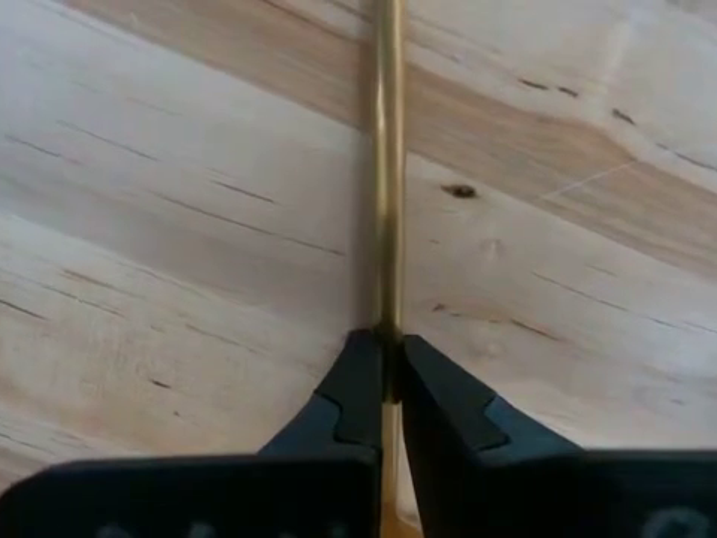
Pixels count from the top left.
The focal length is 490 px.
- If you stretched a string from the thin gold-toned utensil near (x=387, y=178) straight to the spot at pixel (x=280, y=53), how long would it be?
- 1.1 in
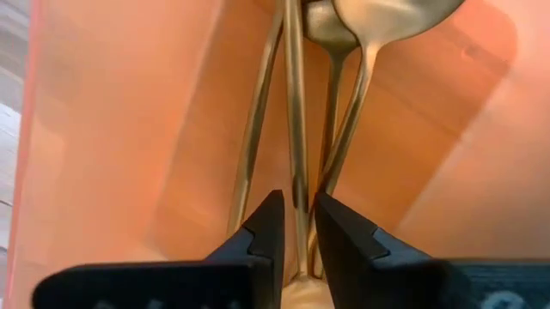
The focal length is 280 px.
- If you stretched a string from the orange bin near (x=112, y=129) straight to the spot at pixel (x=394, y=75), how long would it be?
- 4.7 in
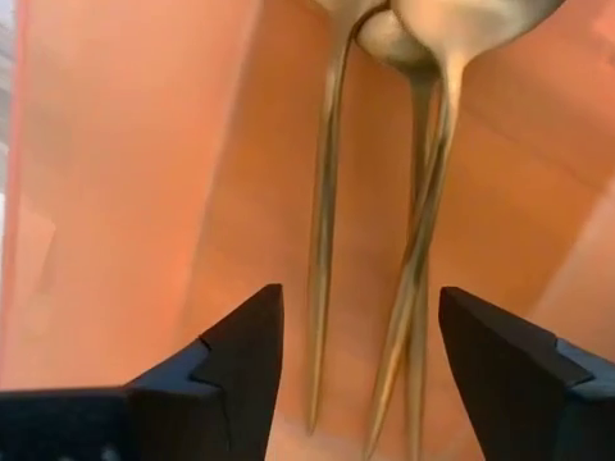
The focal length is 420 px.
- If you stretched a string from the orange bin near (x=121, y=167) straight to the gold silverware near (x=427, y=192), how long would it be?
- 3.8 in
